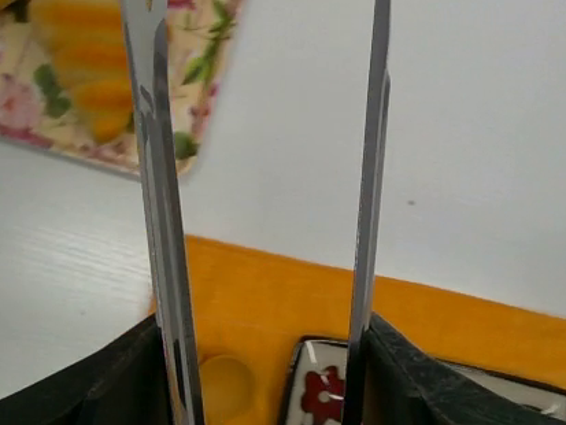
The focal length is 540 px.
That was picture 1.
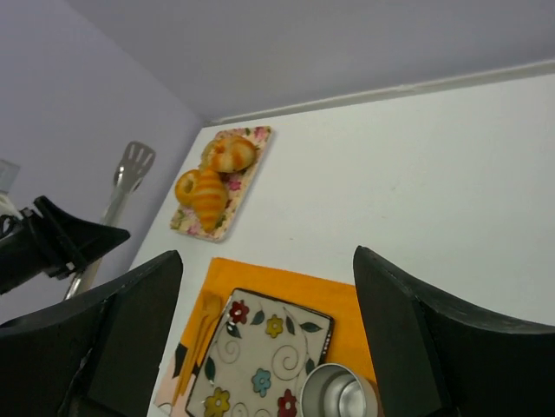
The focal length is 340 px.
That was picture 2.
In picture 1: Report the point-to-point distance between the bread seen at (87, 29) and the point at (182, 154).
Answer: roughly 3.7 in
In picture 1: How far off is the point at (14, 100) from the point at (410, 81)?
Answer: About 11.0 in.
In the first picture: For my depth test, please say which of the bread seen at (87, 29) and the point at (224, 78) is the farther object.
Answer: I'd go with the point at (224, 78).
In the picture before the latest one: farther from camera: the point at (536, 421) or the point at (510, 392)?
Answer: Farther: the point at (510, 392)
